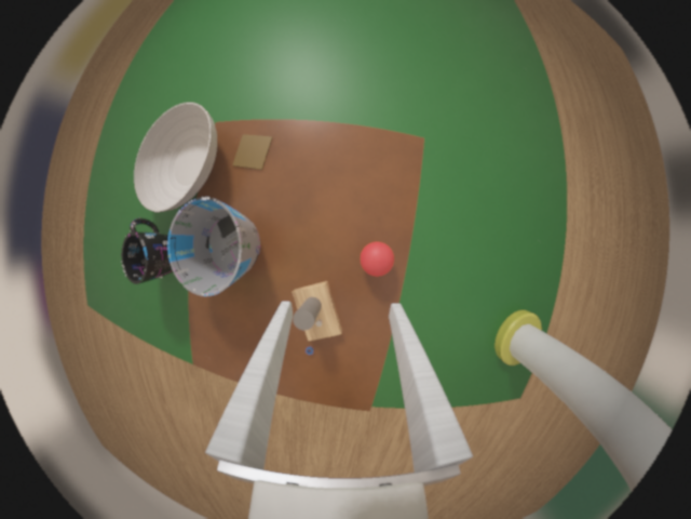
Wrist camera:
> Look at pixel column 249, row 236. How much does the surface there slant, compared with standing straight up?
~10°
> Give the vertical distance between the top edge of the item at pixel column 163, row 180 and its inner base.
~2.2 inches
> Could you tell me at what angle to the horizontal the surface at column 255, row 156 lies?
~0°
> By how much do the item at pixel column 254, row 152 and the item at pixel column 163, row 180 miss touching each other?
~1.1 inches
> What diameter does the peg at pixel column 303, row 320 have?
~0.9 inches
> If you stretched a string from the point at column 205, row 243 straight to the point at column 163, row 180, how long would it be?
~5.7 inches
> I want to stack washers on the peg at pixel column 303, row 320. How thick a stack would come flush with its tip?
~2.1 inches
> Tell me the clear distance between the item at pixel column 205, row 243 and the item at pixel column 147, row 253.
~1.5 inches
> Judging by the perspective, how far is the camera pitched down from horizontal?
~84°
